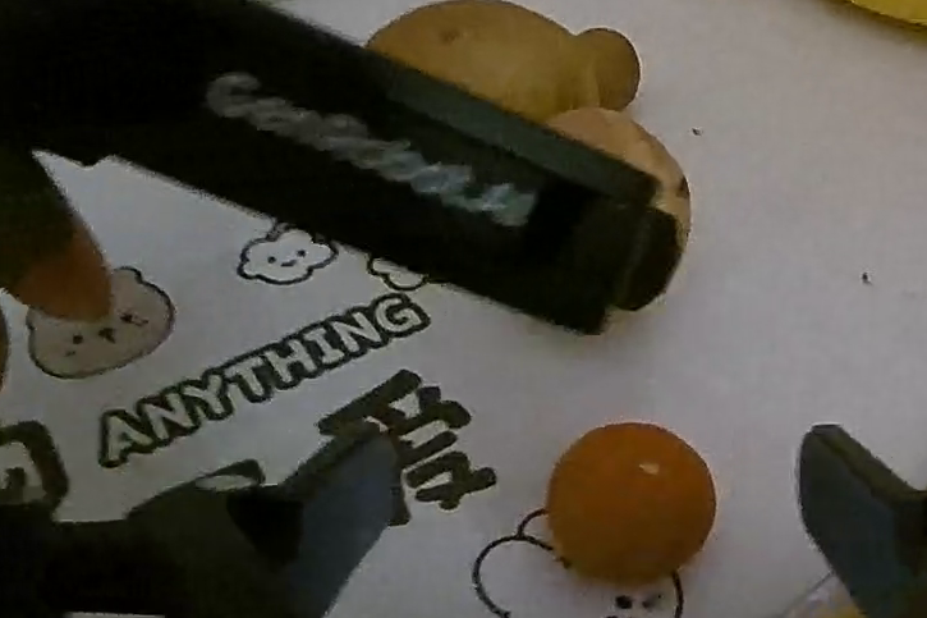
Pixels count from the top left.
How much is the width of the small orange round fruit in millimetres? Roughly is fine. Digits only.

35

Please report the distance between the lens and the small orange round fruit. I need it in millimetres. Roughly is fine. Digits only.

176

